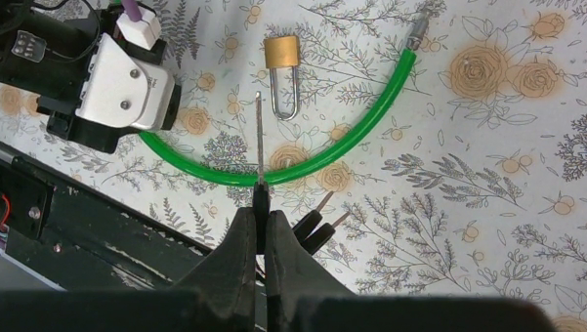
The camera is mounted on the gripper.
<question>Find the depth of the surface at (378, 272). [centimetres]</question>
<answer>around 37.6 cm</answer>
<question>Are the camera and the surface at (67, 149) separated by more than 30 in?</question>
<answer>no</answer>
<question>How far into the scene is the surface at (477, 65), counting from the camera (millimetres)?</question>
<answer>around 339 mm</answer>
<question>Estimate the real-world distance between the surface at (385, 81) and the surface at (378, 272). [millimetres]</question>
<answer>around 165 mm</answer>
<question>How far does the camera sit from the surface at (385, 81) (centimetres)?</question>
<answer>around 36.0 cm</answer>
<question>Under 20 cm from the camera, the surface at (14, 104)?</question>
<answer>no</answer>
